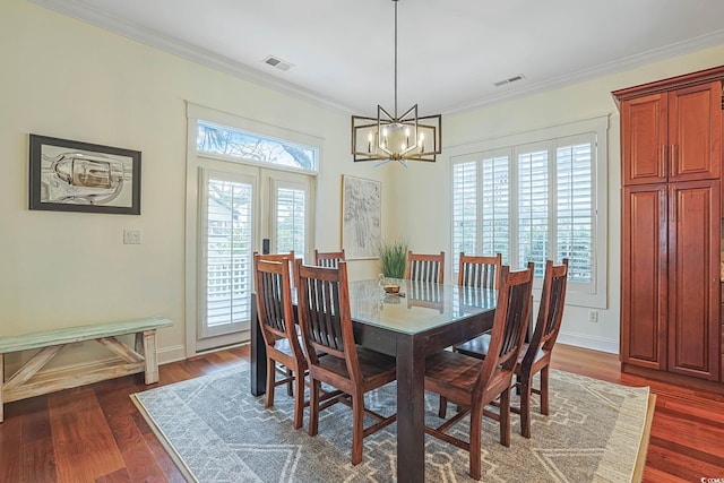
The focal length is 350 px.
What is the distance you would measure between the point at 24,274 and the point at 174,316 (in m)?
1.14

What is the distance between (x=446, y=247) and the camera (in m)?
5.01

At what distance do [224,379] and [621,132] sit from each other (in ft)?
13.3

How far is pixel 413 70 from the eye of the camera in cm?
380

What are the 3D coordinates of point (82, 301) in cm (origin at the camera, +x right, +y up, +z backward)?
(-224, -48, -284)

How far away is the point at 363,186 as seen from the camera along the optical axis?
521 cm

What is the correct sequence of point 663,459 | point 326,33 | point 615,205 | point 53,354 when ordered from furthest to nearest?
point 615,205
point 326,33
point 53,354
point 663,459

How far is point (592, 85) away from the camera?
383 centimetres

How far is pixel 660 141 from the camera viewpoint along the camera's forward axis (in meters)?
2.98

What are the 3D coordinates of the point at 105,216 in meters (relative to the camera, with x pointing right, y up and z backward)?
(-2.13, 0.21, -2.95)

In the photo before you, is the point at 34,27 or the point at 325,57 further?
the point at 325,57

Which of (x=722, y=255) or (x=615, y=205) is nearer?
(x=722, y=255)

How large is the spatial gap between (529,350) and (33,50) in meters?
4.02

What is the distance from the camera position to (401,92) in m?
4.37

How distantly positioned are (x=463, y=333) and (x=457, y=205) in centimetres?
323

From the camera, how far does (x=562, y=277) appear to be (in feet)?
7.03

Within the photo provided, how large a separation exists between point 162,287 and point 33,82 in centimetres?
184

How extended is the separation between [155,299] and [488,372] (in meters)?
2.94

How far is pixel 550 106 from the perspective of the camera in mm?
4121

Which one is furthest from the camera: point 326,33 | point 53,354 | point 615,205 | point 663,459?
point 615,205

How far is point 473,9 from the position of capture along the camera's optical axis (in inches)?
109

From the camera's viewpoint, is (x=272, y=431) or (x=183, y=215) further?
(x=183, y=215)

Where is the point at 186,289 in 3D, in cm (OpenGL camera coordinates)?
(-170, -46, -343)
